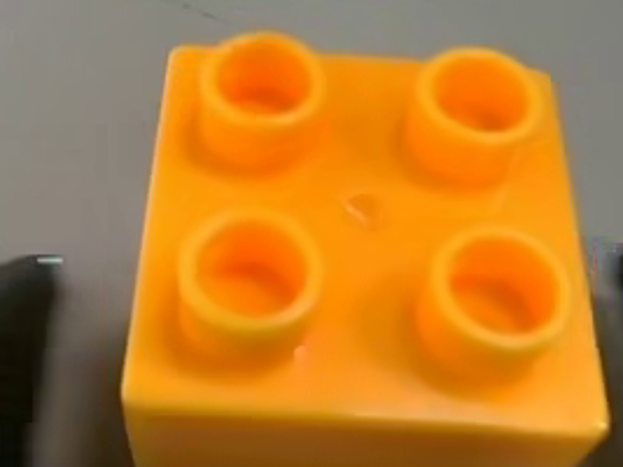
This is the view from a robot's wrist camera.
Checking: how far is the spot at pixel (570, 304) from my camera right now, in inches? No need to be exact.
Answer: approximately 3 in
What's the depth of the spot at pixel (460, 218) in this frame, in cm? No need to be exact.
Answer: approximately 8 cm
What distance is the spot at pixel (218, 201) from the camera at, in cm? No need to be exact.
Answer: approximately 8 cm
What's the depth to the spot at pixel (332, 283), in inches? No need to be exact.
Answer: approximately 3 in
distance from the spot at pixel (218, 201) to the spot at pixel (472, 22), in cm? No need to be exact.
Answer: approximately 7 cm
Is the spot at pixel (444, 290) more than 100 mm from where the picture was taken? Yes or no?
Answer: no
